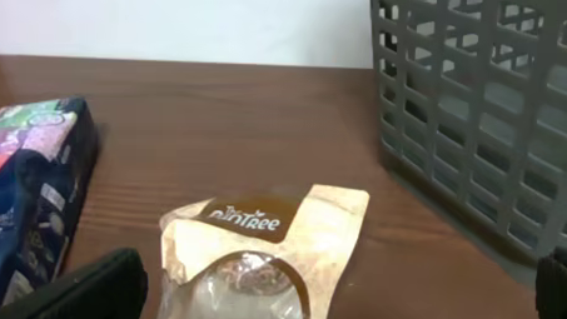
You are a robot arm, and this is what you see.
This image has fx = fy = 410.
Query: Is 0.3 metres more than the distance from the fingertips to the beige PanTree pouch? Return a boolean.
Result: true
